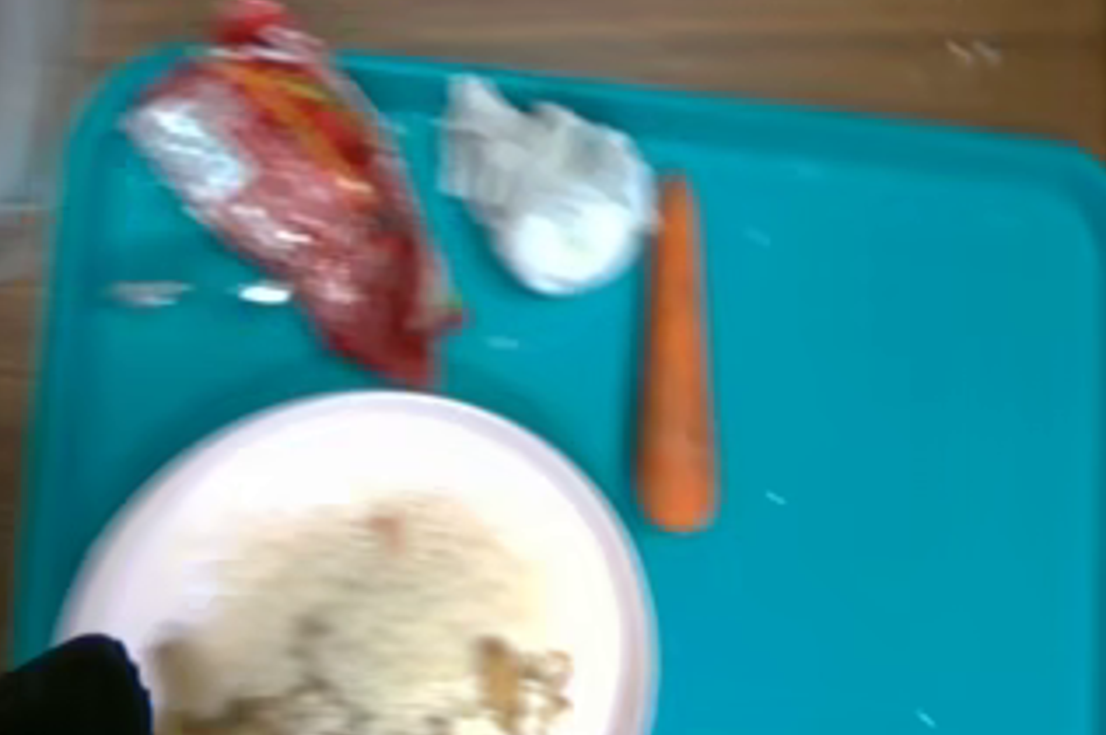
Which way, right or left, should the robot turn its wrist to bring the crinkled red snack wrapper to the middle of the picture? left
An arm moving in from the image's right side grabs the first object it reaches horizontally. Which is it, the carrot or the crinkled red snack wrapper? the carrot
